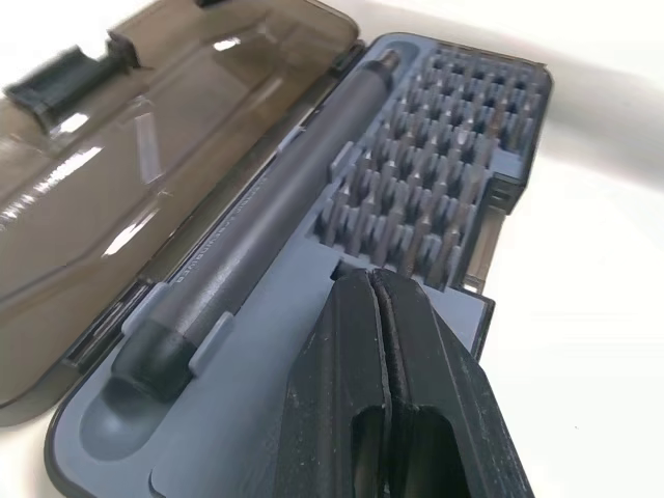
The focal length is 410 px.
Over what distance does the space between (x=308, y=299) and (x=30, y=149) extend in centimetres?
11.9

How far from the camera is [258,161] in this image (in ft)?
0.475

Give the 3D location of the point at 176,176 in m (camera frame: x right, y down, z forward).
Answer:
(-0.054, -0.026, 0.143)

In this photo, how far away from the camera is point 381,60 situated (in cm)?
19.2

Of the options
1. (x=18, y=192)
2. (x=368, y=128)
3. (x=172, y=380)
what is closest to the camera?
(x=172, y=380)

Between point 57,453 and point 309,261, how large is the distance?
8.2cm

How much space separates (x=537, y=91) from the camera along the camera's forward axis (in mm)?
182

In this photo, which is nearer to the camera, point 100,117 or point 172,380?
point 172,380

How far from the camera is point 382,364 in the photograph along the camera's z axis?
63 millimetres

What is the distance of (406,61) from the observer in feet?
0.651

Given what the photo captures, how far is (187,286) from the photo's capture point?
4.62 inches

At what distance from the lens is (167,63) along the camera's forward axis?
7.06 inches

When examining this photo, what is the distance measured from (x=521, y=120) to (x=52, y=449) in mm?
191

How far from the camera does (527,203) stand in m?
0.135

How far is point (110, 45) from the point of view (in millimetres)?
176

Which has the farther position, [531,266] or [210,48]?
[210,48]

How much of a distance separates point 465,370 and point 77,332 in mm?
99

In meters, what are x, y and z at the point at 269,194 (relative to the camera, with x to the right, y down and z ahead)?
(-0.021, -0.019, 0.139)

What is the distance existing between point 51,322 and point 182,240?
4.1cm

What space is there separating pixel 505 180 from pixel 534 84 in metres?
0.065

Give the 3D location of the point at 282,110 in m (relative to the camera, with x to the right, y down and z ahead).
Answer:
(-0.019, -0.056, 0.163)

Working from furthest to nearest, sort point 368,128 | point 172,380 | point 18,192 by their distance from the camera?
point 368,128
point 18,192
point 172,380

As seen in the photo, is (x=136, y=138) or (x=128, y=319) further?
(x=136, y=138)
